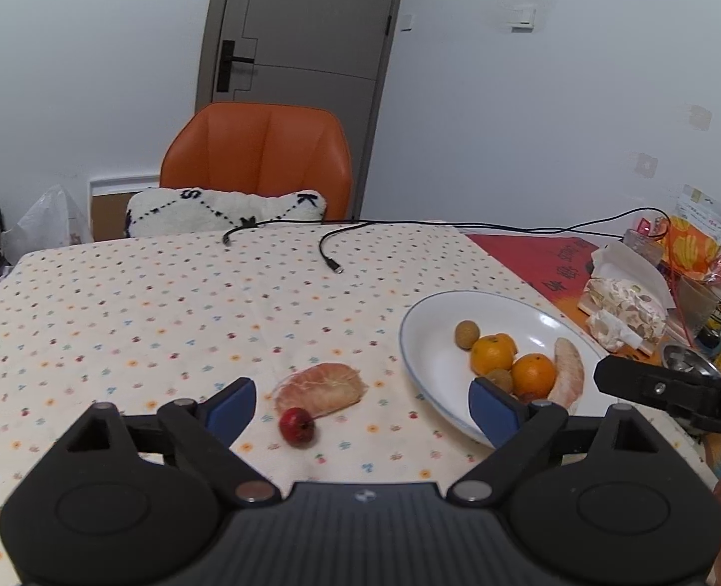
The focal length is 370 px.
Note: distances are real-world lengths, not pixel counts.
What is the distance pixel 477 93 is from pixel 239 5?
3.512 feet

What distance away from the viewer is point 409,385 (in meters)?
0.302

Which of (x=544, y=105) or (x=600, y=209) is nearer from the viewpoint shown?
(x=600, y=209)

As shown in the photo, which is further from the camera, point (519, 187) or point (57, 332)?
point (519, 187)

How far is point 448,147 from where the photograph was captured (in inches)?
52.25

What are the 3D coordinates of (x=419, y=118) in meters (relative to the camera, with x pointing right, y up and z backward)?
(0.252, 0.746, -1.454)

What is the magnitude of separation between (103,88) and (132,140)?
0.950ft

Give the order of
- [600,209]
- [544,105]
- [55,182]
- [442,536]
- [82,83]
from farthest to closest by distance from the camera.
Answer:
[55,182], [82,83], [544,105], [600,209], [442,536]

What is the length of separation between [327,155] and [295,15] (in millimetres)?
1042

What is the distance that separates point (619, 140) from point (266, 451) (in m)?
1.016

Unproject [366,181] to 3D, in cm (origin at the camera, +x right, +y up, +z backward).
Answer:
(3.3, 58.7, -190.8)

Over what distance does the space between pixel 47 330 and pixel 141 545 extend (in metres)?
0.347

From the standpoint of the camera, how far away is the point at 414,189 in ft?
5.102

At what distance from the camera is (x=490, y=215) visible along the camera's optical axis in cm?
118.9

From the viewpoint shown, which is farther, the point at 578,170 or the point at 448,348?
the point at 578,170

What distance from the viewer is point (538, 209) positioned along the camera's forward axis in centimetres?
100.9

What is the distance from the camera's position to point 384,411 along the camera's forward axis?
0.272m

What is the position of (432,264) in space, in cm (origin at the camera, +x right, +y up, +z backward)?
(10.1, 4.1, -51.8)

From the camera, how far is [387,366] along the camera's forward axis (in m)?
0.319

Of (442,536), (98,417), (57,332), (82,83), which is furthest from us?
(82,83)

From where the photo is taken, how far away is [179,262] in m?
0.411

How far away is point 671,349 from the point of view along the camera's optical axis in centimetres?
33.5

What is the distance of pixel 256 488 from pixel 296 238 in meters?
0.475
